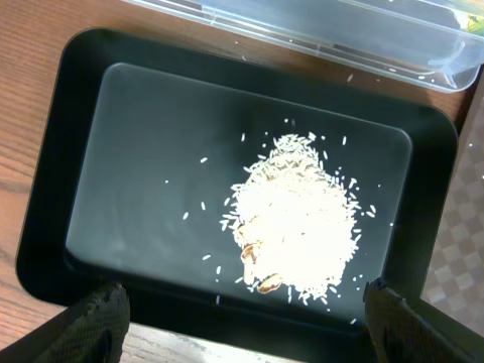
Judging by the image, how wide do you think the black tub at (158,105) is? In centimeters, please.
19.1
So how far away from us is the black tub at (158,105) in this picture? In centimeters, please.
25.2
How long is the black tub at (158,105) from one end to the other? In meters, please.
0.273
